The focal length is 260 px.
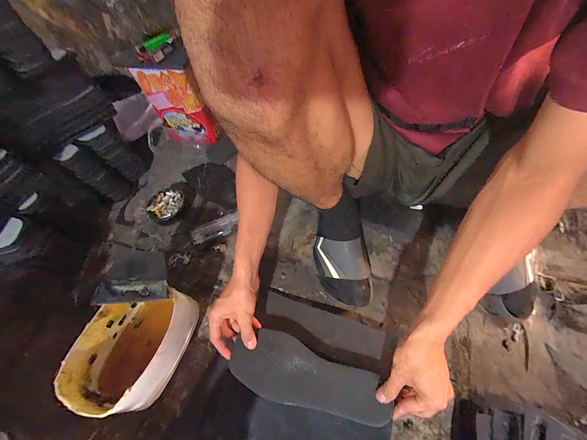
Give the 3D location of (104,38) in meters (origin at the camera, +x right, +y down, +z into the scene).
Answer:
(-0.584, -0.560, 0.803)

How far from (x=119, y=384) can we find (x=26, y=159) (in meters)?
0.490

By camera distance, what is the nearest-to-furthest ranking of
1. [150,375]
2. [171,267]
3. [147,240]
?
[150,375] → [171,267] → [147,240]

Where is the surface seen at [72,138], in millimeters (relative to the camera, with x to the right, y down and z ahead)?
(-528, -194, 619)

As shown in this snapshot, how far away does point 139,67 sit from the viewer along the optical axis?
66.0 centimetres

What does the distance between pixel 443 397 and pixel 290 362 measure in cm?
22.6

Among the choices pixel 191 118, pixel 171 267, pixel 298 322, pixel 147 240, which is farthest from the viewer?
pixel 191 118

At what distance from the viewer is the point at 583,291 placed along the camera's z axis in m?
0.495

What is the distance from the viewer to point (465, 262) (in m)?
0.323

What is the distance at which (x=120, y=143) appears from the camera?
770 millimetres

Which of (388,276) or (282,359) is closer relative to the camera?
(282,359)

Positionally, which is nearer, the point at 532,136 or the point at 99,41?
the point at 532,136

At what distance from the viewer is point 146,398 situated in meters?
0.404

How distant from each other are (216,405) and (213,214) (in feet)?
1.325

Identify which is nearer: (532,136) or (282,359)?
(532,136)

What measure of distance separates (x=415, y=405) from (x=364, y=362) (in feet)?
0.326

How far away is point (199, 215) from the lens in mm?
666

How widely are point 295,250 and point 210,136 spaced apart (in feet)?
1.489

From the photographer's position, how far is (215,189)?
714 mm

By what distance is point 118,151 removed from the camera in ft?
2.492

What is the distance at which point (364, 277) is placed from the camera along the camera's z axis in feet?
1.581

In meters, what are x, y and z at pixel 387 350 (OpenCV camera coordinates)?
(0.161, 0.224, 0.446)

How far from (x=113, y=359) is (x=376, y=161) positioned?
0.556m
